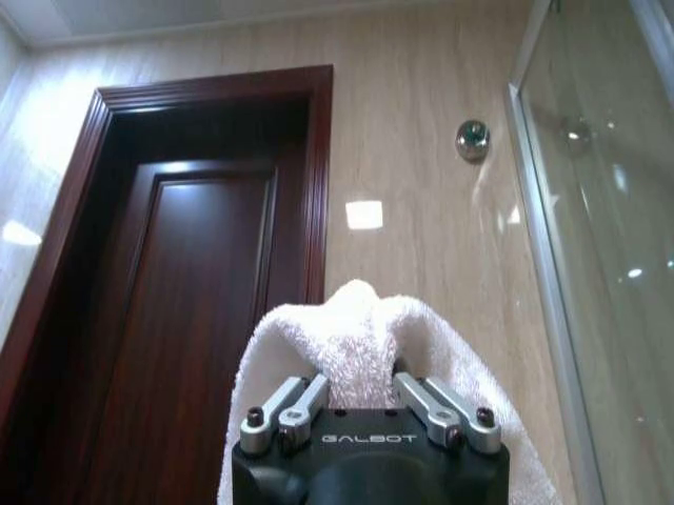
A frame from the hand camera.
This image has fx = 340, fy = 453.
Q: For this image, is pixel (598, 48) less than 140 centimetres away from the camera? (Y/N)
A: Y
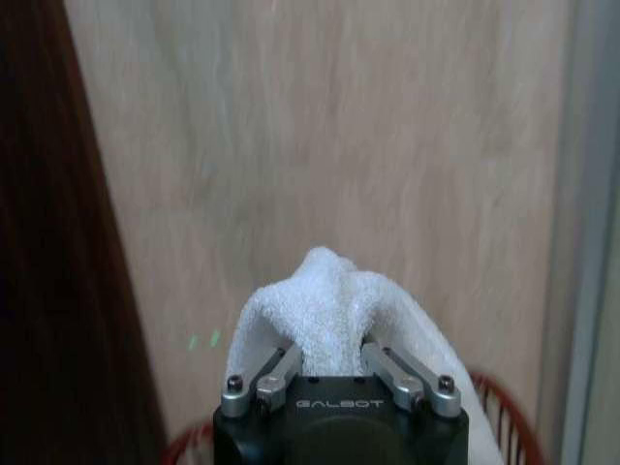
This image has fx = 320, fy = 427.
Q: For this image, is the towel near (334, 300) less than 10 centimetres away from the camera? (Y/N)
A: N
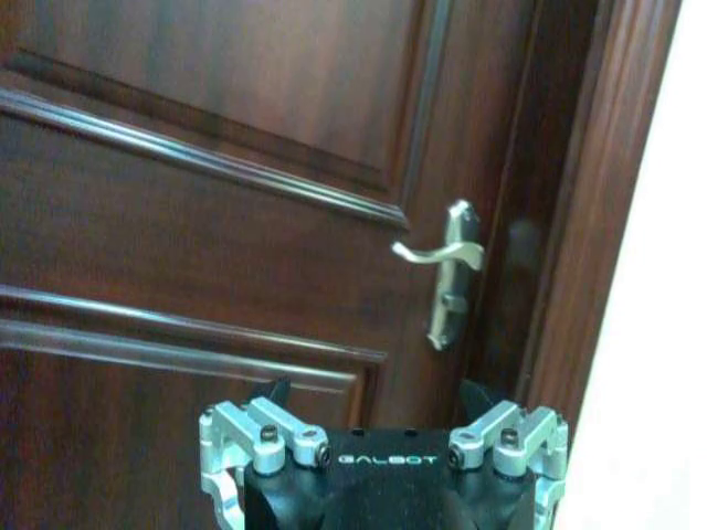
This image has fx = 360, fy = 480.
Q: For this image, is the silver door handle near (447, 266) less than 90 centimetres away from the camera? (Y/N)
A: Y
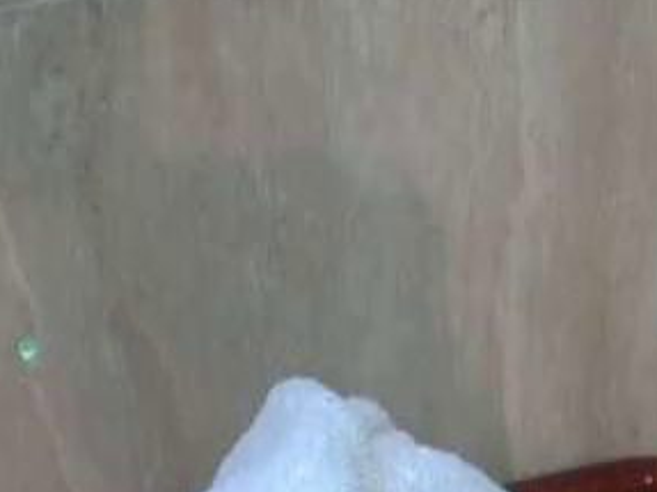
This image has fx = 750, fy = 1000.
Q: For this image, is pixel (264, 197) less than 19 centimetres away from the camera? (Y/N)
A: N
